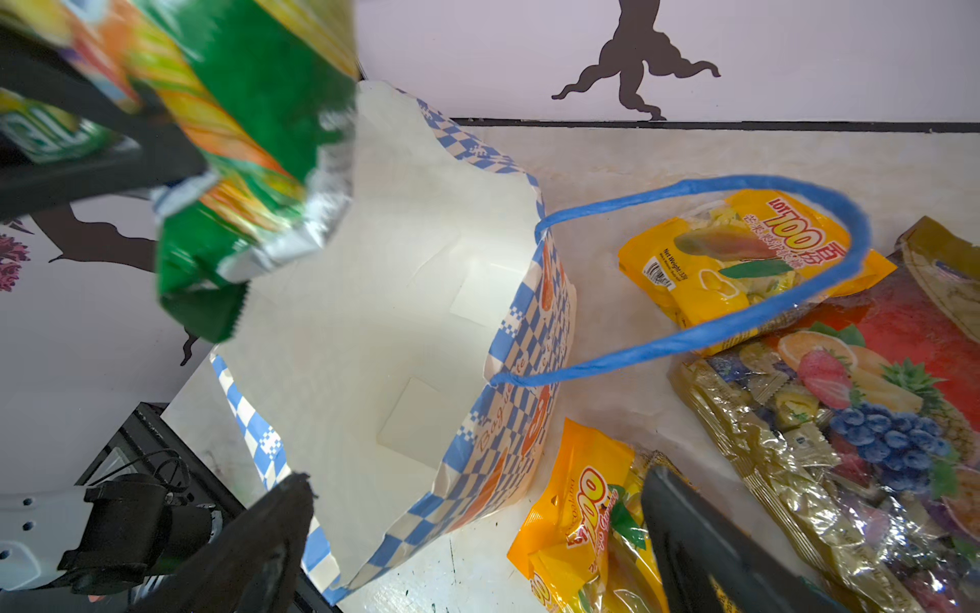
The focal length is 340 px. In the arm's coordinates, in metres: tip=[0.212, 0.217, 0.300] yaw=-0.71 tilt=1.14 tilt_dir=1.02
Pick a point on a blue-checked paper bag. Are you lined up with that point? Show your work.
Blue-checked paper bag: pixel (485, 471)
Where the gripper would land if lowered vertically: (569, 538)
Gap right in the image ~ -0.021 m
Gap up in the image ~ 0.020 m
Image right, in the arm's axes = (cos(yaw), sin(yaw)) = (cos(-0.71), sin(-0.71)) = (0.758, -0.652)
Image up, in the arm's axes = (-sin(yaw), cos(yaw)) = (0.652, 0.758)
Move = gap right * image right + gap up * image up = -0.021 * (0.758, -0.652) + 0.020 * (0.652, 0.758) = (-0.003, 0.029) m
Target = tip + move = (0.212, 0.217) + (-0.003, 0.029) = (0.209, 0.246) m
Distance to move = sqrt((-0.003)**2 + 0.029**2) = 0.029 m
Lined up (within 0.02 m)? 0.029 >= 0.02, so no
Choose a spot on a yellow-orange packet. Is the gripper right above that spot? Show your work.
Yellow-orange packet: pixel (709, 262)
Where the gripper would land if lowered vertically: (569, 538)
Gap right in the image ~ 0.169 m
Gap up in the image ~ 0.198 m
Image right, in the arm's axes = (cos(yaw), sin(yaw)) = (cos(-0.71), sin(-0.71)) = (0.758, -0.652)
Image up, in the arm's axes = (-sin(yaw), cos(yaw)) = (0.652, 0.758)
Move = gap right * image right + gap up * image up = 0.169 * (0.758, -0.652) + 0.198 * (0.652, 0.758) = (0.257, 0.040) m
Target = tip + move = (0.212, 0.217) + (0.257, 0.040) = (0.469, 0.257) m
Distance to move = sqrt(0.257**2 + 0.040**2) = 0.260 m
Lined up (within 0.02 m)? 0.260 >= 0.02, so no
